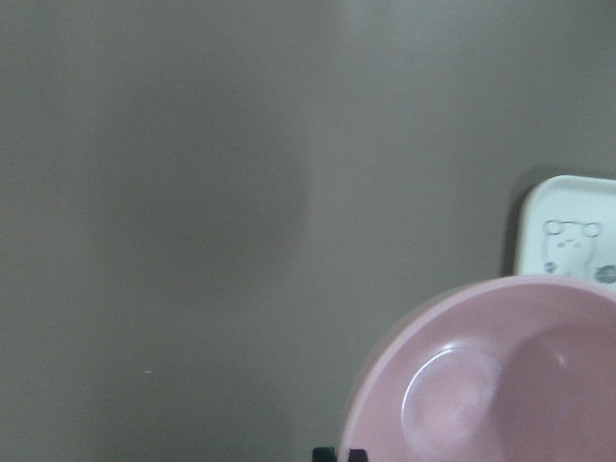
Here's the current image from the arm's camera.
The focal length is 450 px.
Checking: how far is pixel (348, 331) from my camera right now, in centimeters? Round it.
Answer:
about 32cm
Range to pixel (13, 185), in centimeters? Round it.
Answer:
about 26cm
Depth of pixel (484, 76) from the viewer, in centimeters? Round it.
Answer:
about 34cm
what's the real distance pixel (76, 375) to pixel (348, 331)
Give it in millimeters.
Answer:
about 181mm
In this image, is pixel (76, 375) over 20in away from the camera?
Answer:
no
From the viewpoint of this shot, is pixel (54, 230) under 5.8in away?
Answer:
no
